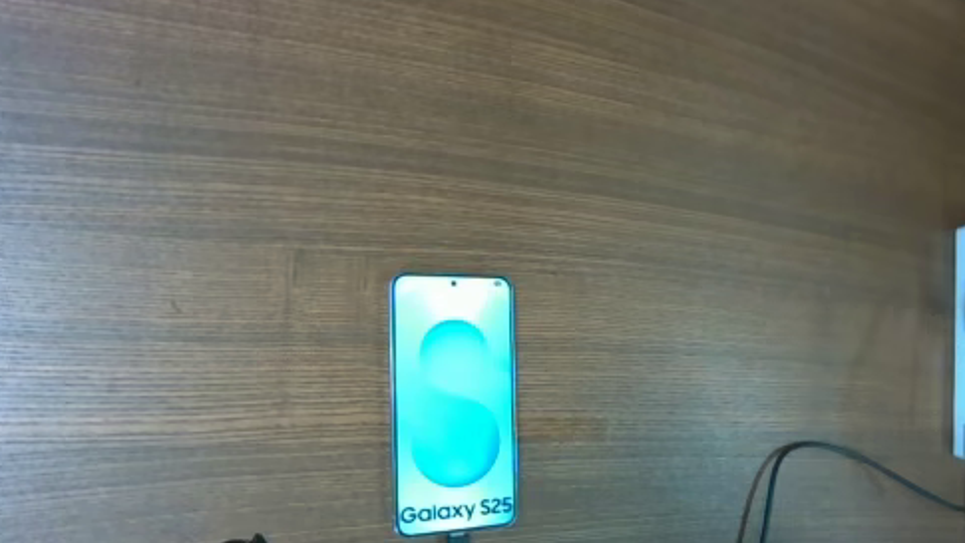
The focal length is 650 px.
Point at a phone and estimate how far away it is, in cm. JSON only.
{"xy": [452, 368], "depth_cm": 36.7}
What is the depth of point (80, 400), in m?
0.300
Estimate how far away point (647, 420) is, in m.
0.427
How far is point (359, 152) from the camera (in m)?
0.357
